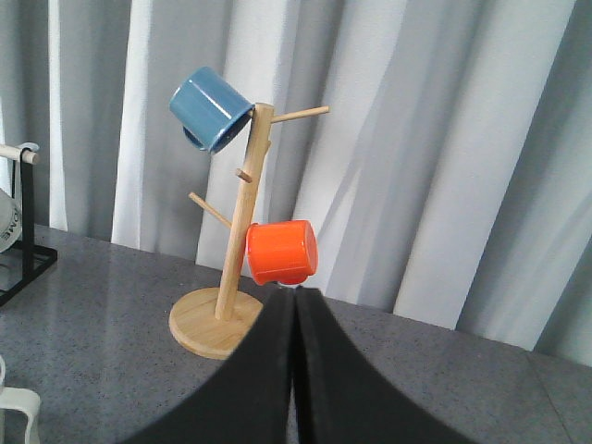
nearest pick (the spot at (x=73, y=376), the spot at (x=565, y=82))	The spot at (x=73, y=376).
nearest pick (the spot at (x=306, y=343), the spot at (x=46, y=85))	The spot at (x=306, y=343).
Euclidean distance the spot at (x=46, y=85) to the spot at (x=338, y=102)	41.1cm.
d(the spot at (x=73, y=376), the spot at (x=306, y=343))	47.1cm.
